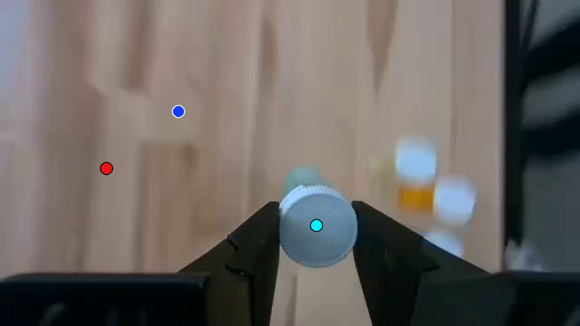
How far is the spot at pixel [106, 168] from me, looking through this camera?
The distance from the camera to the spot at pixel [106, 168] is 23.7 cm.
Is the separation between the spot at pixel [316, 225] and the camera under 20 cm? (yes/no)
Yes
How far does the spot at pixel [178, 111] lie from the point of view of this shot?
From the viewpoint of this photo, the spot at pixel [178, 111] is 24.8 cm away.
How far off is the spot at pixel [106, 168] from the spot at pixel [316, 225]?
Going straight from the spot at pixel [316, 225] to the spot at pixel [106, 168] covers 21.5 cm.
